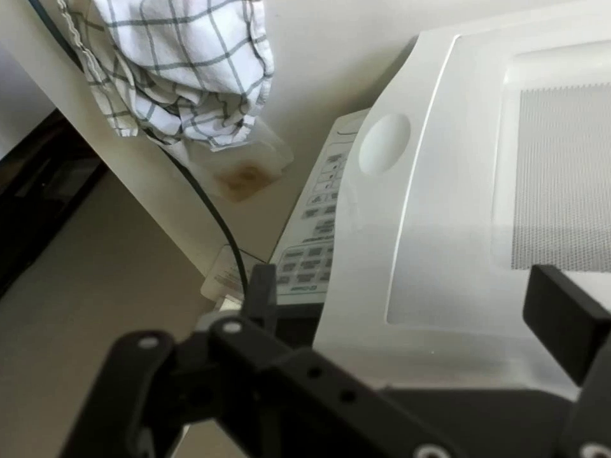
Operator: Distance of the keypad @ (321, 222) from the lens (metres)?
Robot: 0.344 meters
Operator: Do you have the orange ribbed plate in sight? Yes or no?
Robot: no
